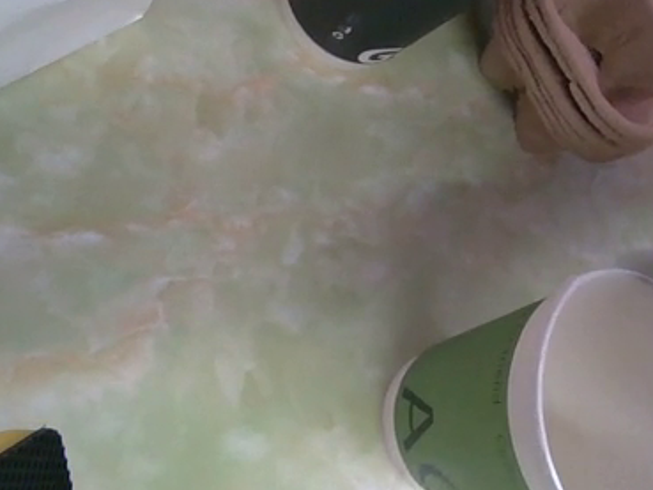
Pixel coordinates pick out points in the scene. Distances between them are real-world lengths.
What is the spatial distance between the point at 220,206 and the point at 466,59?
0.17 metres

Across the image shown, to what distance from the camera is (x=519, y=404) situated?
201 millimetres

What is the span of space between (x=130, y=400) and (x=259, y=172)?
0.10m

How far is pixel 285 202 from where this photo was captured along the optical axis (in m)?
0.30

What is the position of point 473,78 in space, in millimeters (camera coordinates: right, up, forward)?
(79, 89, 364)

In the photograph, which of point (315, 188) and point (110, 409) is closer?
point (110, 409)

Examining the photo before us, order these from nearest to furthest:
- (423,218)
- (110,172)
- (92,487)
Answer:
(92,487), (110,172), (423,218)

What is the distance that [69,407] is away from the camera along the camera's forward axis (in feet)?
0.80

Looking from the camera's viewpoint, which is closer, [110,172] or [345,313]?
[110,172]

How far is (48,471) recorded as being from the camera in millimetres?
95

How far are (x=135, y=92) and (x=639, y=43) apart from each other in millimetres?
256

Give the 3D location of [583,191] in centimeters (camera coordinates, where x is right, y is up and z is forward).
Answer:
(14.5, 3.0, 38.0)

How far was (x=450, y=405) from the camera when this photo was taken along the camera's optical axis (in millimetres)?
240

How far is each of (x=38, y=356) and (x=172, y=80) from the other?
0.12 m

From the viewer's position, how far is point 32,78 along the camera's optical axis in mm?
265

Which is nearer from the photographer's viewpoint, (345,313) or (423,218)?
(345,313)

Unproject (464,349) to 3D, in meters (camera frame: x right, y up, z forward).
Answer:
(0.049, -0.037, 0.247)

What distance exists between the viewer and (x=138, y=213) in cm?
27.0

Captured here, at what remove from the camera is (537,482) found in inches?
7.76

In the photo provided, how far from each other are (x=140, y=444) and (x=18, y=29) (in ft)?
0.47

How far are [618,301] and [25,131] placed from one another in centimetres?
21.5

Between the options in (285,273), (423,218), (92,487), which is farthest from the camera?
(423,218)

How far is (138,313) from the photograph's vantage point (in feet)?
0.86
